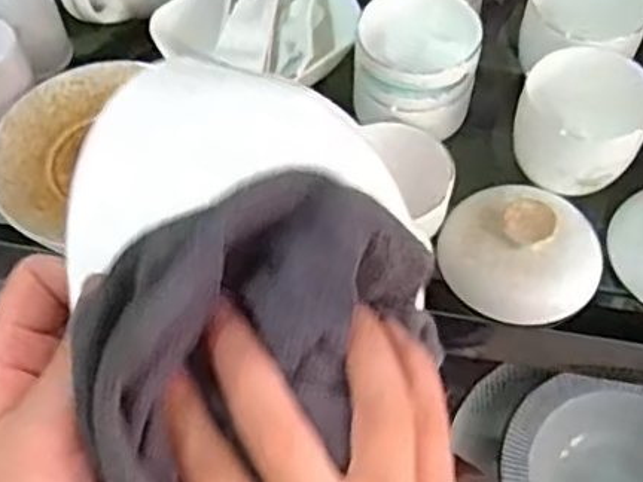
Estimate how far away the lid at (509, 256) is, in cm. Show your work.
Edge pixels: (436, 255), (603, 255)
Physical size ≈ 9.6 cm
Size in pixels = 603 − 436 = 167 px
Focal length ≈ 840 px
Depth = focal length × physical size ÷ size in pixels = 840 × 9.6 ÷ 167 = 48.3 cm
